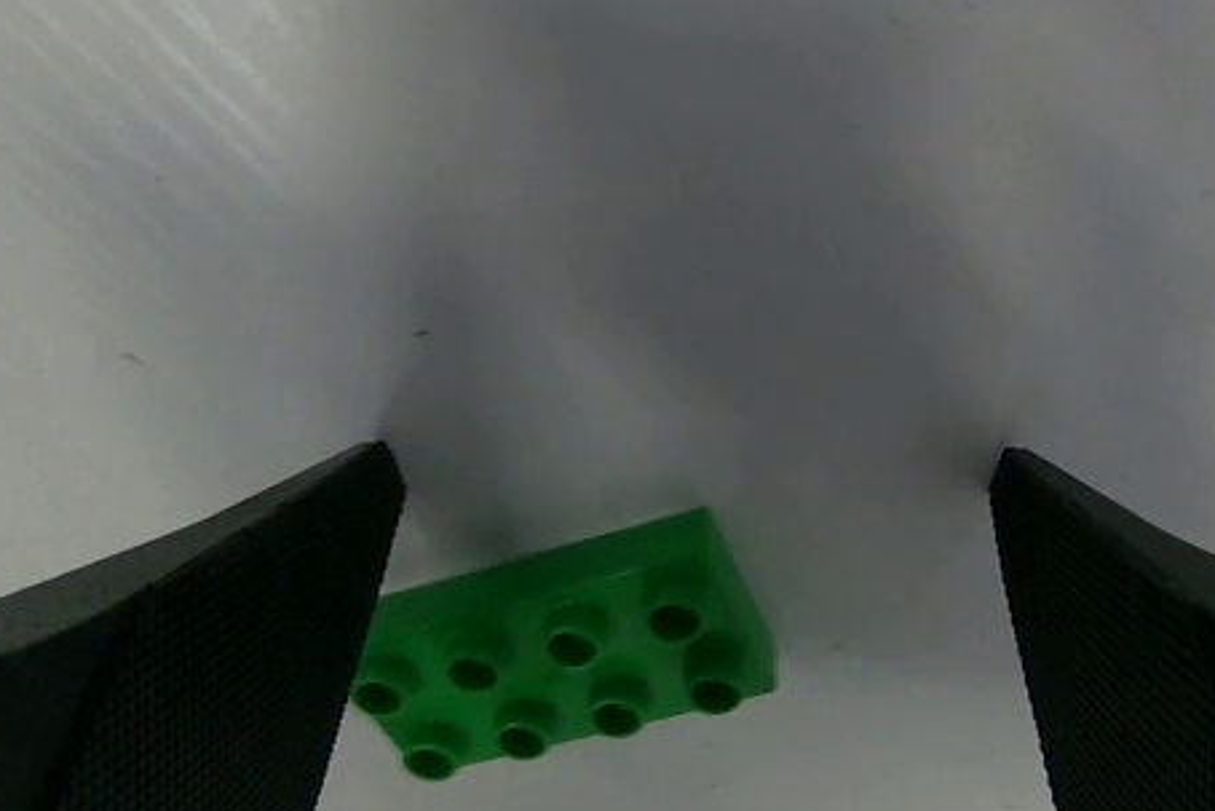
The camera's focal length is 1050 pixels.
The length of the green lego is about 0.06 m.
The picture puts the green lego at a depth of 0.15 m.
